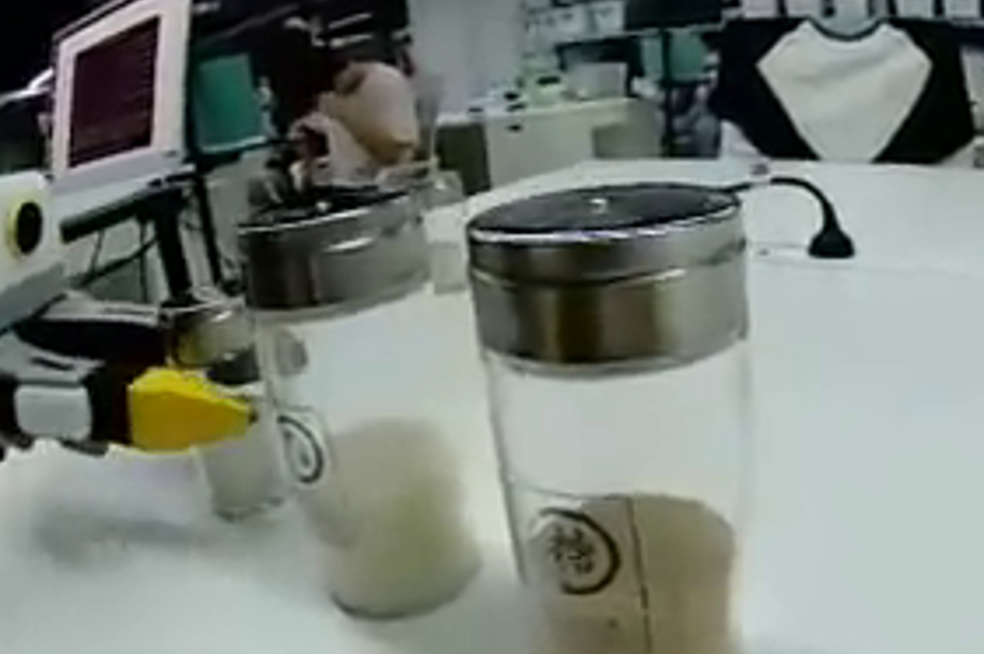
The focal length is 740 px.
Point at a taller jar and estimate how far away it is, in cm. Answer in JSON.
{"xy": [607, 292], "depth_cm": 11.9}
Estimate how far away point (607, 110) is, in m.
3.797
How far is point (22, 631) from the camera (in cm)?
20.4
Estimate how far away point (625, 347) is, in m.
0.123
